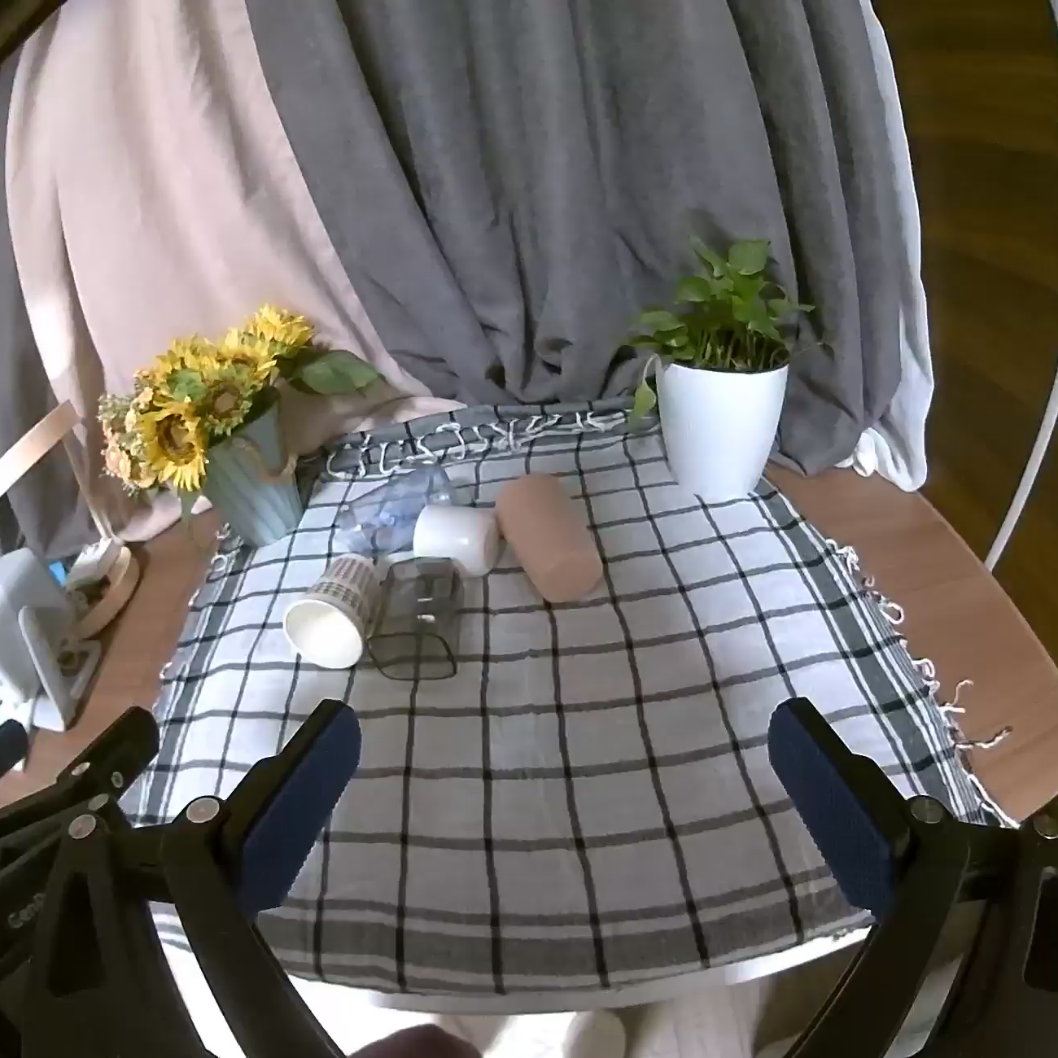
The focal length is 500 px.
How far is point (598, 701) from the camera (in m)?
0.369
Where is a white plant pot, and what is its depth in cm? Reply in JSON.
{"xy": [716, 417], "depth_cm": 46.5}
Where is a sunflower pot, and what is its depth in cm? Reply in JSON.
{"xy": [251, 487], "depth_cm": 50.6}
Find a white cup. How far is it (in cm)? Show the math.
Pixel: (463, 534)
Opposite edges: (414, 535), (500, 545)
Size in pixels = √((500 - 414)² + (545 - 535)²) = 87 px
Actual size ≈ 8.1 cm
Distance from the camera = focal length · actual size / size in pixels = 500 · 8.1 / 87 = 46.6 cm
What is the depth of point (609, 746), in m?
0.339
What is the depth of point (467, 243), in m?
0.490
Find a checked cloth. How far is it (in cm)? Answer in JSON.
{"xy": [571, 813], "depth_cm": 30.4}
